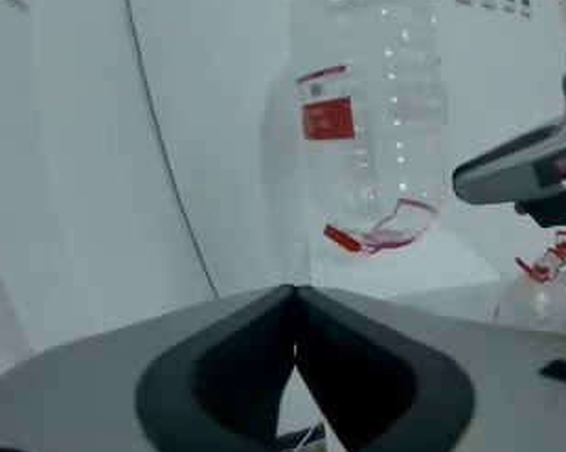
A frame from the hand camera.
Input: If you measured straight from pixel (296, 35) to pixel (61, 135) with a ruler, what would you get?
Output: 19.1 inches
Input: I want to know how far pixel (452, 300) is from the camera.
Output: 15.3 inches
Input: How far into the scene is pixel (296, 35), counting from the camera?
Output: 13.6 inches
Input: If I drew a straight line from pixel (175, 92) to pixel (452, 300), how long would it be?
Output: 23.6 inches
